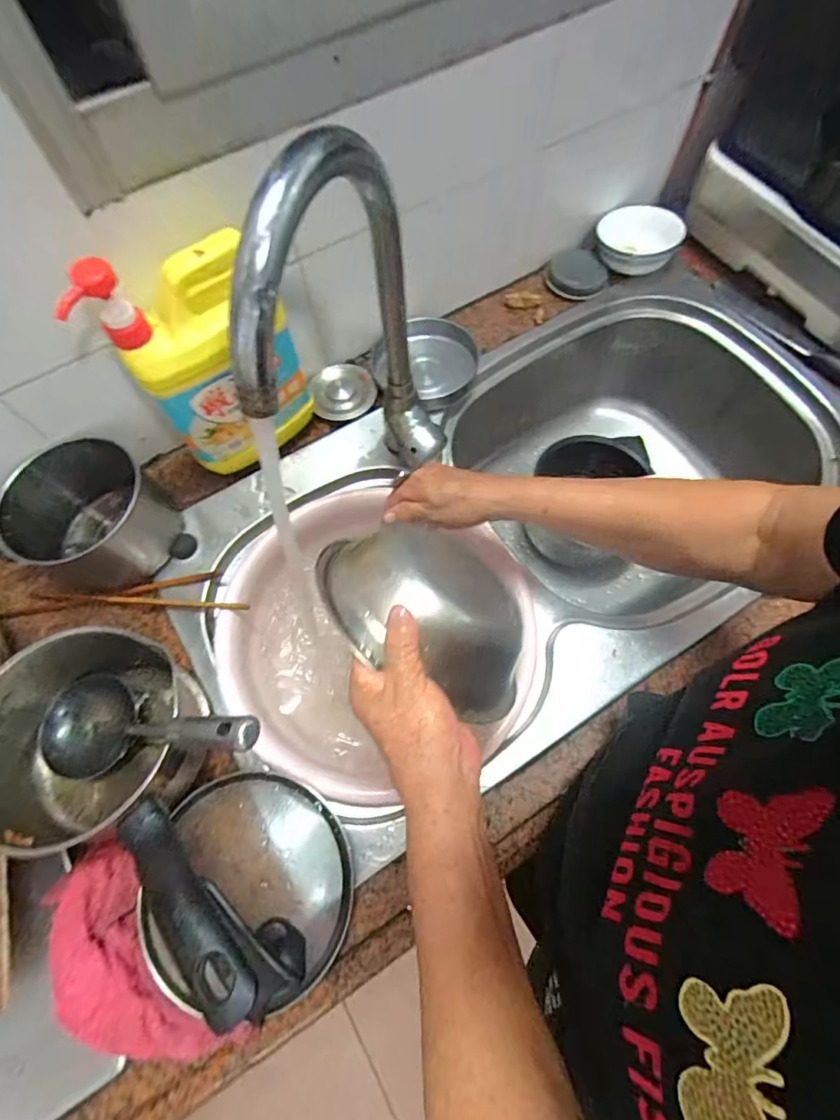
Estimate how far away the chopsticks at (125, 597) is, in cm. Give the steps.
Endpoints: (0, 611), (247, 604)
Real size: about 26.6 cm
Apparent size = sqrt((247 - 0)^2 + (611 - 604)^2) = 247 px
Focal length: about 500 px
Distance = focal length * real size / apparent size = 500 * 26.6 / 247 = 53.8 cm
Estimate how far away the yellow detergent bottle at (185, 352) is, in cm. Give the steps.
Endpoints: (102, 257), (227, 475)
Real size: about 24.7 cm
Apparent size = sqrt((227 - 102)^2 + (475 - 257)^2) = 251 px
Distance = focal length * real size / apparent size = 500 * 24.7 / 251 = 49.2 cm
